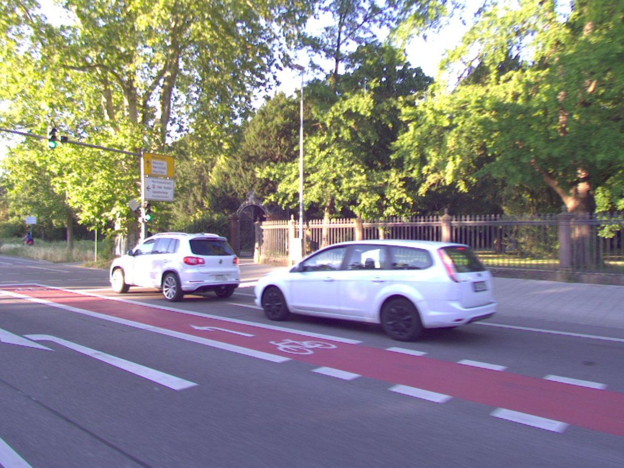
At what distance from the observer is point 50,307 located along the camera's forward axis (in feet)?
33.2

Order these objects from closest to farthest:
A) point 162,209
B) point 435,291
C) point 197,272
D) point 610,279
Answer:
point 435,291
point 197,272
point 610,279
point 162,209

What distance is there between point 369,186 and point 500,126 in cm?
789

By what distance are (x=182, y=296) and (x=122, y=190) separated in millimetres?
13189

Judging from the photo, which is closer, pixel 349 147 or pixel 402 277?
pixel 402 277

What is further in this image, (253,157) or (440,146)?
(253,157)

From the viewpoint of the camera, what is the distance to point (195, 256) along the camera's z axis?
11.1m

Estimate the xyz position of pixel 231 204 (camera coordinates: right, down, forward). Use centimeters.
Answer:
(-749, -272, 4369)

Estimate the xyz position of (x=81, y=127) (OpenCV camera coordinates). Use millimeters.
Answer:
(-16644, -7480, 33422)

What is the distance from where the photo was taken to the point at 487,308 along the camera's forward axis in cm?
702

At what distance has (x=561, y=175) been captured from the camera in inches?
585

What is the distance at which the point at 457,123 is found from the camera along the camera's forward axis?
15725 mm

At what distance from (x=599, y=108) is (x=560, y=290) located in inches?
238

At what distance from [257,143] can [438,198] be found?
16.7m

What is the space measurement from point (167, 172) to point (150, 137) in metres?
2.13

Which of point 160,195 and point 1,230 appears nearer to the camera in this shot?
point 160,195

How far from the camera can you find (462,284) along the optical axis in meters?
6.66

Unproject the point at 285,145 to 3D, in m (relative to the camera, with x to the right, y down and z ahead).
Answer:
(-2.47, -7.91, 43.46)

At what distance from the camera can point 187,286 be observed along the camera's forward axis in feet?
35.9

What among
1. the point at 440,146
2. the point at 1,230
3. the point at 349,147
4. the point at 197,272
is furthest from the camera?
the point at 1,230

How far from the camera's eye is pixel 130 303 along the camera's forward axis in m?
11.0

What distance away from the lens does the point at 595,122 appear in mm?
14103

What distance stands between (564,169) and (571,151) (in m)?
0.51
